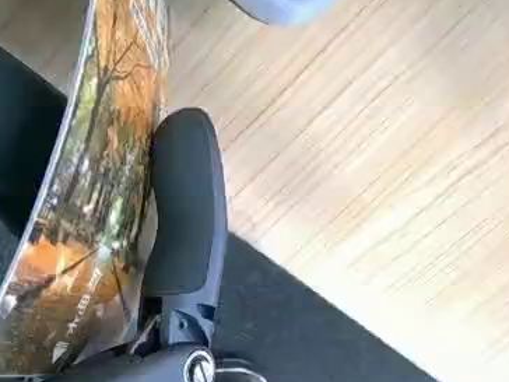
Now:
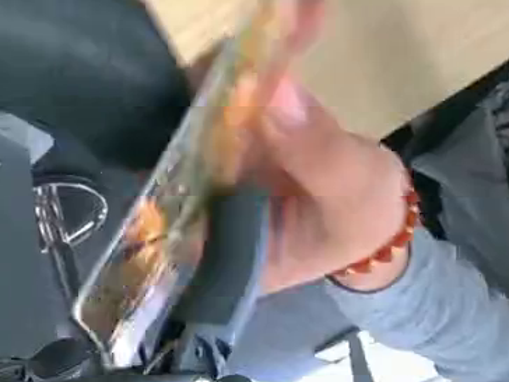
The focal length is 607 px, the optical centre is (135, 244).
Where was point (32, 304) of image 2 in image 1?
out of view
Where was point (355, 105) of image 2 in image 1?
out of view
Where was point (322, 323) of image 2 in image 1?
out of view
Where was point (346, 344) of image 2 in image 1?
out of view
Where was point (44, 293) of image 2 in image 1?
out of view
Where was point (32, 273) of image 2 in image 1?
out of view
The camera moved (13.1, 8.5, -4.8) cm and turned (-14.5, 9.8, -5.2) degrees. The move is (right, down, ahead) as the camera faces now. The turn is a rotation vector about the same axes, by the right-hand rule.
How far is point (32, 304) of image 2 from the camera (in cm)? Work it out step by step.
Same point in image 1: out of view, so can't triangulate
Depth by eye ≈ 113.8 cm
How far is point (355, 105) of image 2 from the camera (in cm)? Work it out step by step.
Same point in image 1: out of view, so can't triangulate
Depth by eye ≈ 46.5 cm
